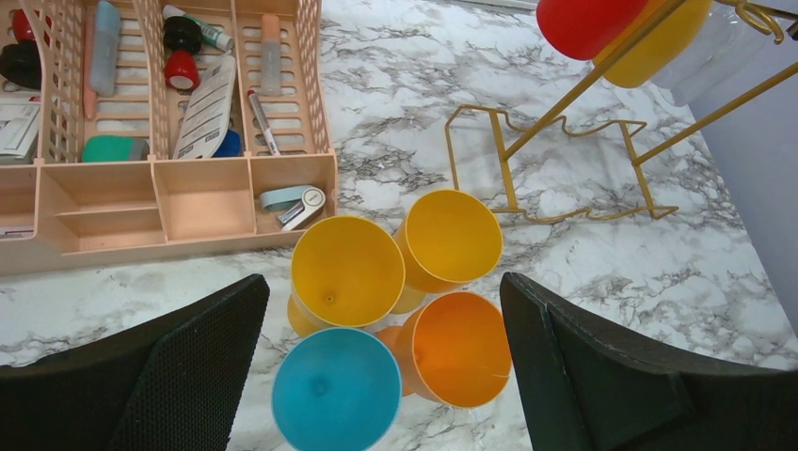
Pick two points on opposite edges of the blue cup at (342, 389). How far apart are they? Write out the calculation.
Actual span ~ 8.5 cm
Edges: (273, 389), (401, 389)
Span in pixels = 401 - 273 = 128 px
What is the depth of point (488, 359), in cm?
32.9
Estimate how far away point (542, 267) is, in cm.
54.6
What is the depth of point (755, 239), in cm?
71.6
